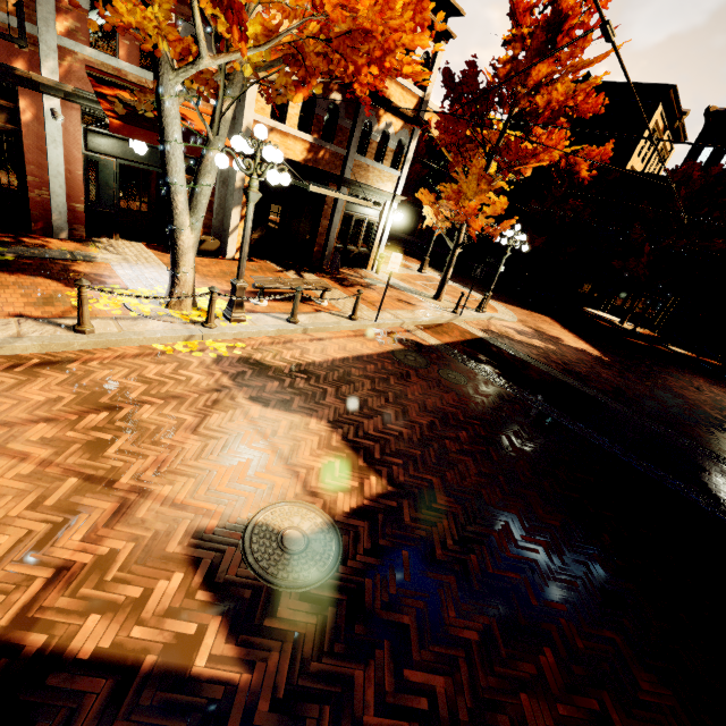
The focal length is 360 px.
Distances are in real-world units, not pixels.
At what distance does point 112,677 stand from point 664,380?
18820 millimetres

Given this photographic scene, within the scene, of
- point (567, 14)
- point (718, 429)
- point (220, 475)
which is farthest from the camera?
point (718, 429)

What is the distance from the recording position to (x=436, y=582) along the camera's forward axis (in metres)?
3.83

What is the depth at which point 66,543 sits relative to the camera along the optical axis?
3145mm

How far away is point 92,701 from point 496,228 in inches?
573

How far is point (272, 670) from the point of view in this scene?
2773mm

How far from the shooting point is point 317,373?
23.2 feet

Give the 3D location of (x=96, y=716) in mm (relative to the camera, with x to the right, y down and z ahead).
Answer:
(-1696, 2253, 2314)

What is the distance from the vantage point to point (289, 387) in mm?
6367

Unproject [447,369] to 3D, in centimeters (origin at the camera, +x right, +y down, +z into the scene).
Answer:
(214, 16, 918)

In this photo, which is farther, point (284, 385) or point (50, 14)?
point (50, 14)

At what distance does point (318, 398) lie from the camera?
6.30 m

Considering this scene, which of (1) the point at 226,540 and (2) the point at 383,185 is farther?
(2) the point at 383,185

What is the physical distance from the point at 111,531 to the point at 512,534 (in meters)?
4.55

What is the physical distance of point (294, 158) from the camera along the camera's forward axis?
39.3ft

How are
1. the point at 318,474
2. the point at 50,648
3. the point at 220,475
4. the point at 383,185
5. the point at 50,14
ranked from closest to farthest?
the point at 50,648 → the point at 220,475 → the point at 318,474 → the point at 50,14 → the point at 383,185

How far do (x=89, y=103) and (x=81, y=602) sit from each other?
34.8ft

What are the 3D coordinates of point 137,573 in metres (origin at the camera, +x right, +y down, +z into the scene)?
(-1.93, 1.80, 3.10)

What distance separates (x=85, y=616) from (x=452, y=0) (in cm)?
1803

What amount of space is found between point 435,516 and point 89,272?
8593 millimetres

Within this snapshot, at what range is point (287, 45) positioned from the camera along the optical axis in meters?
5.48

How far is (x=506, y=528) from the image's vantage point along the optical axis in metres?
4.84

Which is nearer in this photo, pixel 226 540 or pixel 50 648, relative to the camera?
pixel 50 648
